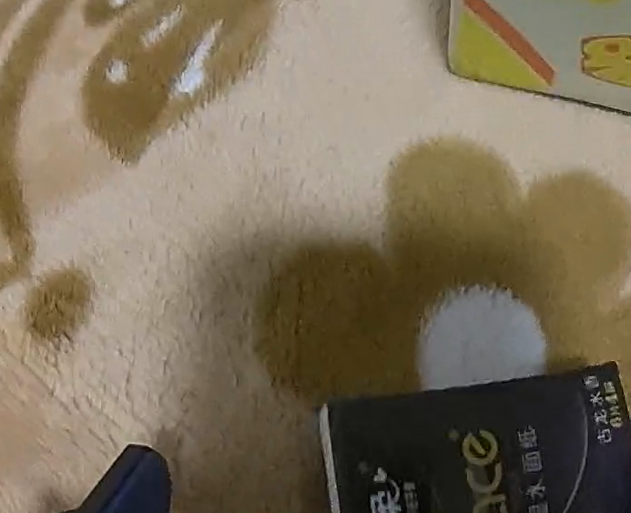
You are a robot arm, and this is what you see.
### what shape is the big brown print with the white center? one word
flower

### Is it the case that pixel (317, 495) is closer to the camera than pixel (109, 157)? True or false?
True.

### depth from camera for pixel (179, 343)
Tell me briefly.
Roughly 5.6 in from the viewpoint.

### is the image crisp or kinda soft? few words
soft, slightly blurry

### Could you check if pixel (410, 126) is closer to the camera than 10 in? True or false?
True.

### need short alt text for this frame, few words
black tissue pack on a fuzzy beige blanket

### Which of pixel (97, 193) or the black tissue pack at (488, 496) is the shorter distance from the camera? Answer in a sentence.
The black tissue pack at (488, 496) is closer.

